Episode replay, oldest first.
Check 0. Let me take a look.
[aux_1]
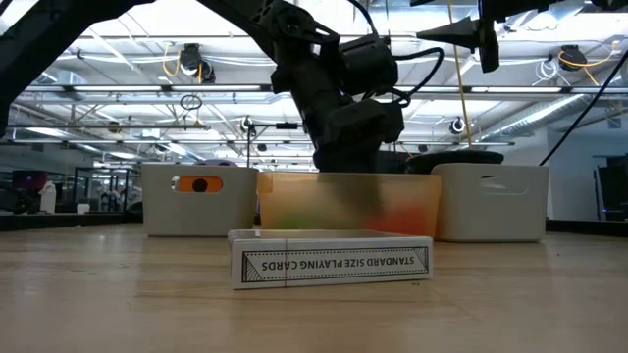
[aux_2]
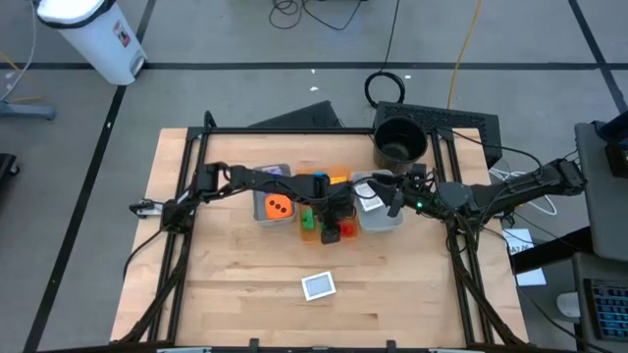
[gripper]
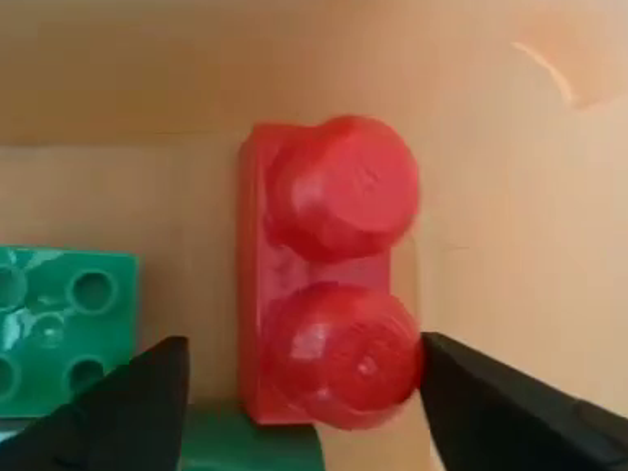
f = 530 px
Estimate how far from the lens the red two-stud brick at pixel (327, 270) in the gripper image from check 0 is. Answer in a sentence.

It's roughly 103 mm from the lens.

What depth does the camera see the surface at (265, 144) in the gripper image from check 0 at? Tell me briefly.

About 100 mm from the camera.

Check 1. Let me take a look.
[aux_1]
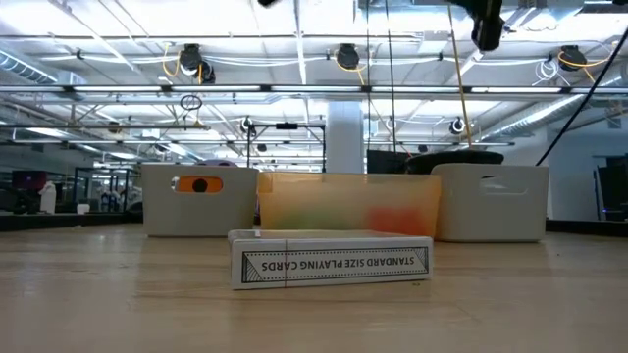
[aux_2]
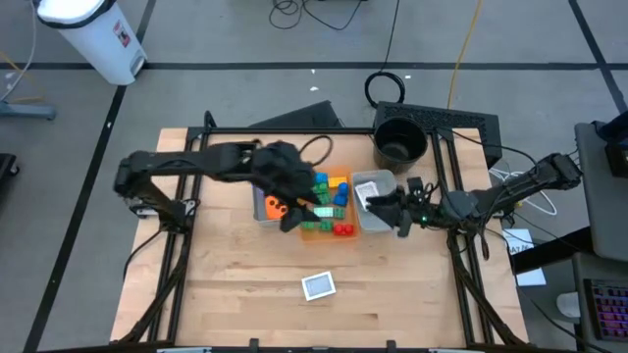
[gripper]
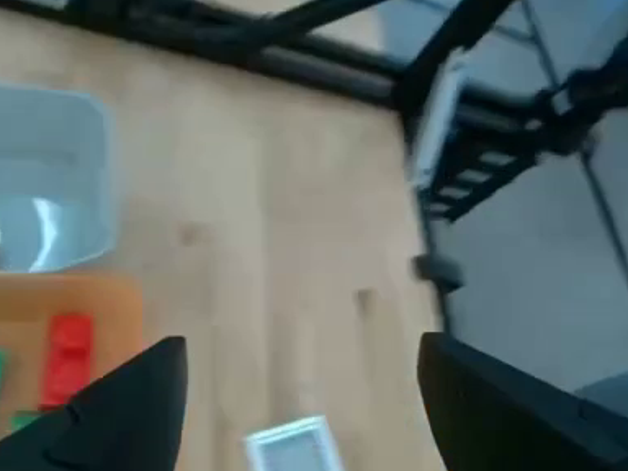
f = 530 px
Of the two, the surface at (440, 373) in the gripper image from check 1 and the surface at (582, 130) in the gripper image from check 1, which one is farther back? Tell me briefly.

the surface at (582, 130) in the gripper image from check 1

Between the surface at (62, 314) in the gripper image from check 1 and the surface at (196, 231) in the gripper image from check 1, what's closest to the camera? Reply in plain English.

Going with the surface at (62, 314) in the gripper image from check 1.

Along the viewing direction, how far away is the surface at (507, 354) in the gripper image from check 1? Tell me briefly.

Somewhere near 1747 mm.

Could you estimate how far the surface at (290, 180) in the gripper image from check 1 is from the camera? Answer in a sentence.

It's about 544 mm away.

